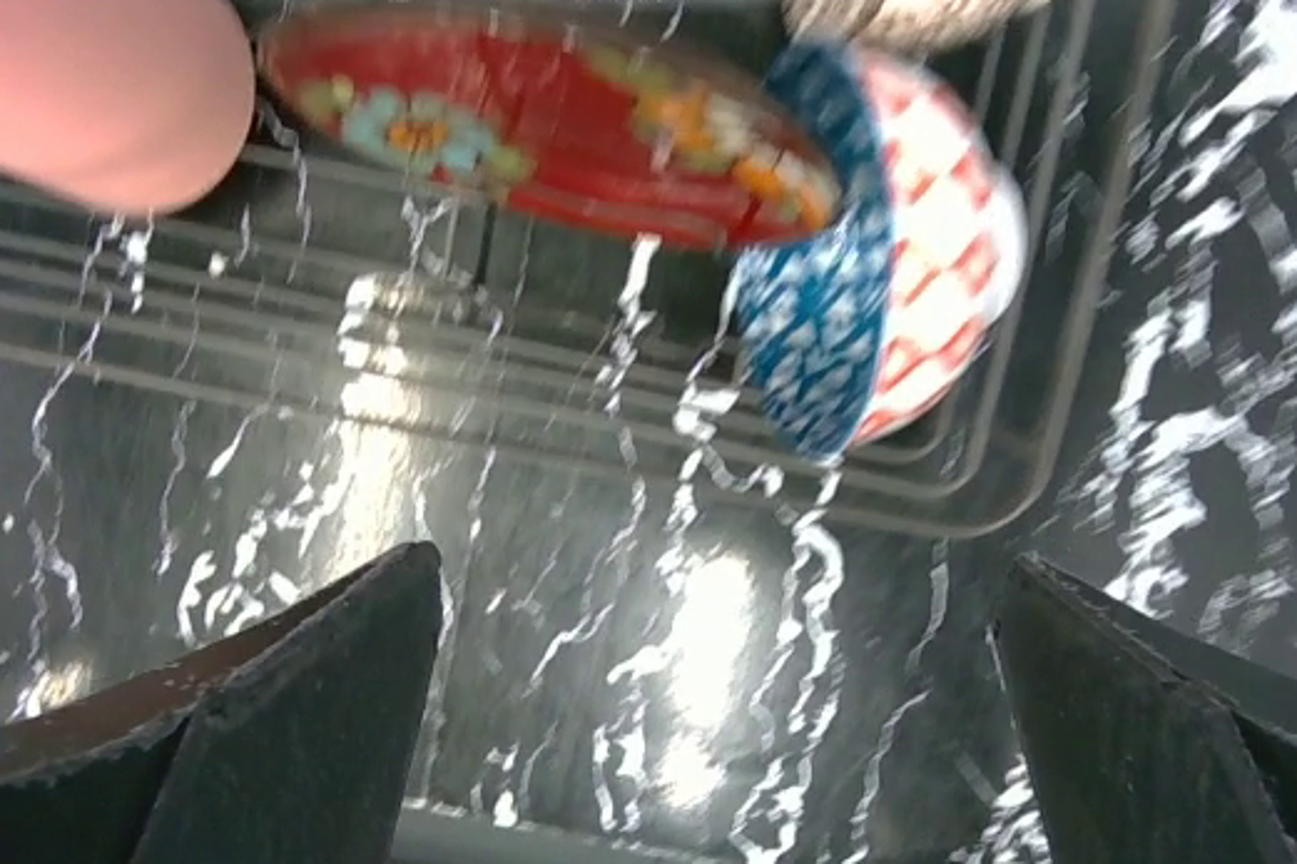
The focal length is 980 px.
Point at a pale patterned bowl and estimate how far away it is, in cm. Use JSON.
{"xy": [865, 317], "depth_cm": 24.7}
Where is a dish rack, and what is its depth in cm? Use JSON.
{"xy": [332, 290], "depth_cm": 36.4}
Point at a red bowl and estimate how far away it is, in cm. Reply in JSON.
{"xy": [593, 128], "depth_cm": 27.7}
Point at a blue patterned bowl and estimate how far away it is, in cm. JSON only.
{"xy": [807, 297], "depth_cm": 29.8}
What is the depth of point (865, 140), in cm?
22.9
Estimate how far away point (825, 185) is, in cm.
26.3
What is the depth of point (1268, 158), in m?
0.354
